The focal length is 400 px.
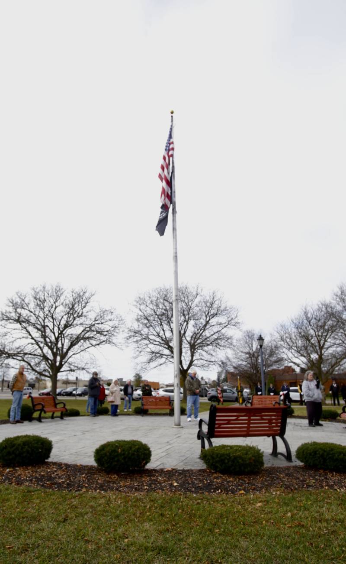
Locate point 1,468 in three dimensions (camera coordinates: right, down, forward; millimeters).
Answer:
(-2444, 2660, 5727)

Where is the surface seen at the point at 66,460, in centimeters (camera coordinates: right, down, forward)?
(-171, 286, 646)

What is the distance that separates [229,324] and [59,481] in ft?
113

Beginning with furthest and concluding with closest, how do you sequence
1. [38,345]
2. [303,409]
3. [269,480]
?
[38,345] > [303,409] > [269,480]

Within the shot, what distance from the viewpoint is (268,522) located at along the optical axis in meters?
3.63

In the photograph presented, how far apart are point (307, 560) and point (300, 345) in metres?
40.4

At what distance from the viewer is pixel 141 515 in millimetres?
3814

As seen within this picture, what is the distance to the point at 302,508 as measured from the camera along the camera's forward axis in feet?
13.0

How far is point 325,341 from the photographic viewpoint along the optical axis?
130 ft

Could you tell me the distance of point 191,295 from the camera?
4003cm

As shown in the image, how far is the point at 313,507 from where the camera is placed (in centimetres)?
398

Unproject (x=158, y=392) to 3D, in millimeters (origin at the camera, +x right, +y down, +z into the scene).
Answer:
(-1294, 10135, 37000)

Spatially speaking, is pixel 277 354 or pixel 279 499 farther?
pixel 277 354

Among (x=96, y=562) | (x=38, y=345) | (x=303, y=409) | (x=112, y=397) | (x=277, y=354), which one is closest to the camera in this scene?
(x=96, y=562)

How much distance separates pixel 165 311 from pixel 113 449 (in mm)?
32832

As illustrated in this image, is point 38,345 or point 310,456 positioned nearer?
point 310,456

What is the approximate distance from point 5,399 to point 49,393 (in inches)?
227

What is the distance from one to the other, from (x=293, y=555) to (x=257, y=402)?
522 inches

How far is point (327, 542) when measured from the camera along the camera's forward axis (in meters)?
3.25

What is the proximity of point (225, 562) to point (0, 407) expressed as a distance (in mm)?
22202

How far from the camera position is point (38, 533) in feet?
11.2

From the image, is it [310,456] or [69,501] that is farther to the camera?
[310,456]

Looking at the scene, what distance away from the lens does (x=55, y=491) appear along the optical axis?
15.0 feet
